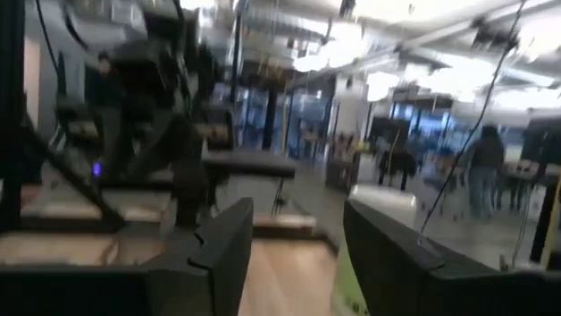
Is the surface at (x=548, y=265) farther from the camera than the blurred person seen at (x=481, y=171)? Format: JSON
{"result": false}
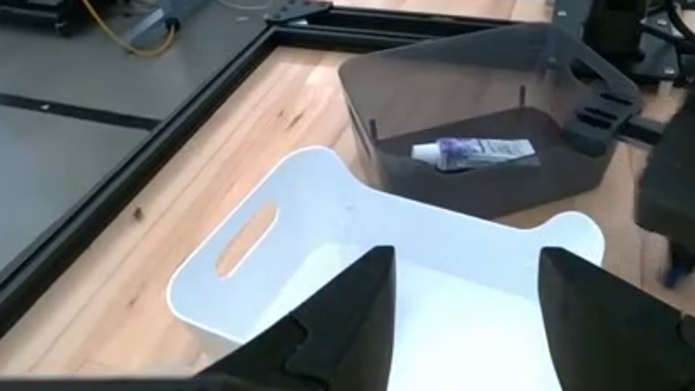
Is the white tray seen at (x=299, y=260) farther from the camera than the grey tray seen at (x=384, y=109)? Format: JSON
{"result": false}
